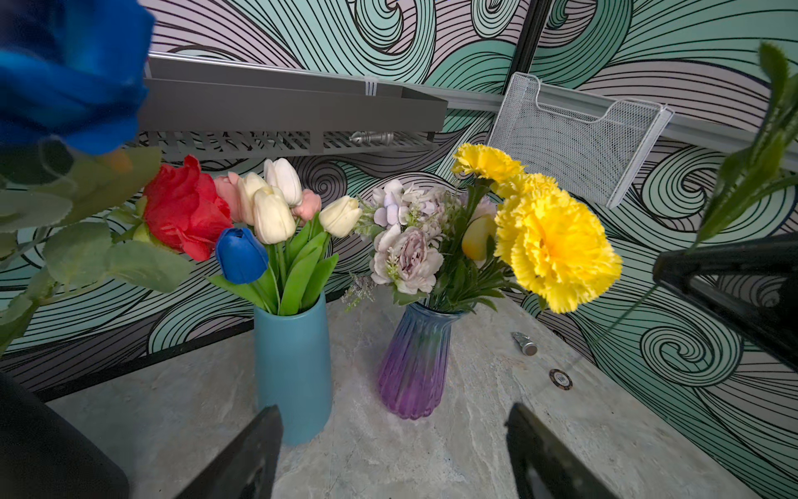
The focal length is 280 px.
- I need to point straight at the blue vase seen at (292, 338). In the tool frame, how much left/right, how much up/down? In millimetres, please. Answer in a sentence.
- Aligning the claw with the blue vase seen at (292, 338) in the tool frame takes 104 mm left and 113 mm down.
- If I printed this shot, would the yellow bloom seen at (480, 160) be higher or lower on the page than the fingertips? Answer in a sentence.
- The yellow bloom seen at (480, 160) is higher in the shot.
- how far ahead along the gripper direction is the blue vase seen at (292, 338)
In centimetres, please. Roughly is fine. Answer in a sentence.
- Measured along the approach axis, the fingertips are short of the blue vase seen at (292, 338) by 16 cm.
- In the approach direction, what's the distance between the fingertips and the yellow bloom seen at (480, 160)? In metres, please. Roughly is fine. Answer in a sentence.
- Along where the gripper points, the separation between its tips and the yellow bloom seen at (480, 160) is 0.21 m.
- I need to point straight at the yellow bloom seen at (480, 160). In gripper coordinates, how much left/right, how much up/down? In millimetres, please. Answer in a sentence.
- Aligning the claw with the yellow bloom seen at (480, 160) in gripper coordinates takes 81 mm right and 44 mm up.
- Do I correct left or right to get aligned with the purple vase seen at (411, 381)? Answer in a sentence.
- For alignment with the purple vase seen at (411, 381), the direction of travel is right.
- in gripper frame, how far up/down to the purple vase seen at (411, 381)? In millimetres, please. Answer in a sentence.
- The gripper's vertical error to the purple vase seen at (411, 381), expressed in its own frame, is 238 mm down.
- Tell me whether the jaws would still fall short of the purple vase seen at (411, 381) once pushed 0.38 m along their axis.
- no
